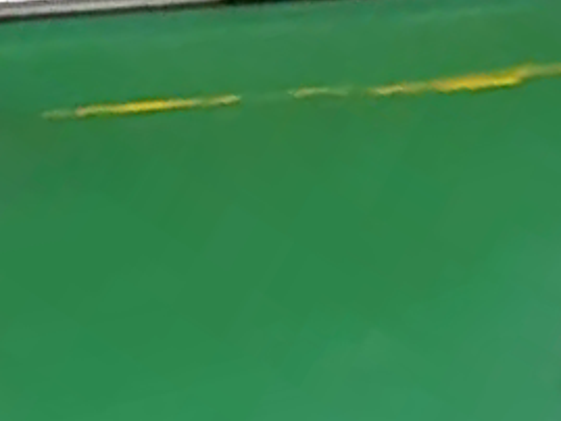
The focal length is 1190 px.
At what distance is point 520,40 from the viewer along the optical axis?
114.7 cm

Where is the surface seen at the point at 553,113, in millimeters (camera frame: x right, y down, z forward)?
(257, -92, 1133)

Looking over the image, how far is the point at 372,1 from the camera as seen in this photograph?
1154 mm

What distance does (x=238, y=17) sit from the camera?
3.652 ft

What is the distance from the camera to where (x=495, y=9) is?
1.159 m

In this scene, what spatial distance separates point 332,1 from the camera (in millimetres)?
1157

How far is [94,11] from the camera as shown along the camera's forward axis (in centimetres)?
105.3

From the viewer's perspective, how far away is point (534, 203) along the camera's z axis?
1.144 meters

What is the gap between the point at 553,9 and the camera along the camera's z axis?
116.0 centimetres

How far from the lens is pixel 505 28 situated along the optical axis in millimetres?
1150
